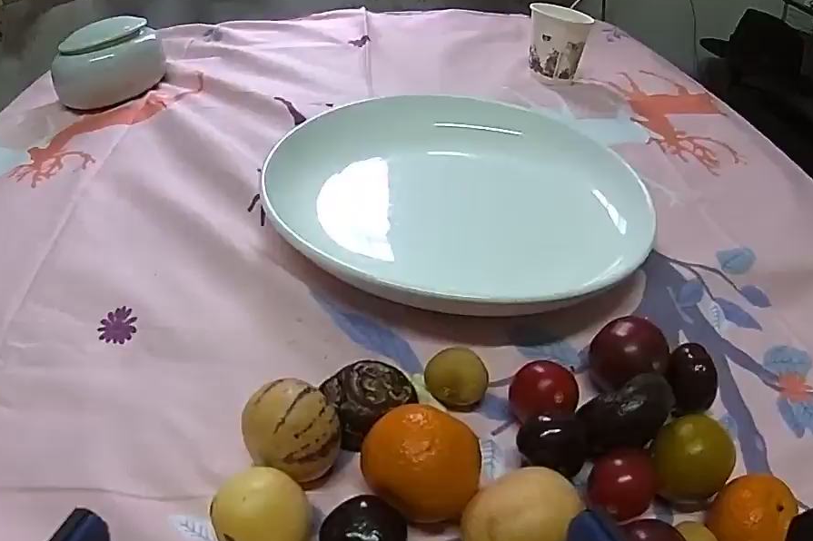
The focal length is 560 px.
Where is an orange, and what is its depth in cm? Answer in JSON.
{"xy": [419, 454], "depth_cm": 19.7}
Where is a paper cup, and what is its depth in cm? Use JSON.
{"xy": [560, 32], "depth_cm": 48.2}
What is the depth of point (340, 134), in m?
0.40
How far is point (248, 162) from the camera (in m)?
0.41
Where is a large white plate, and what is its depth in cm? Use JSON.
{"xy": [450, 203], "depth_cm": 36.2}
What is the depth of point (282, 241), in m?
0.34
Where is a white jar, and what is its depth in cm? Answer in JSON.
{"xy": [111, 60], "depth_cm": 51.5}
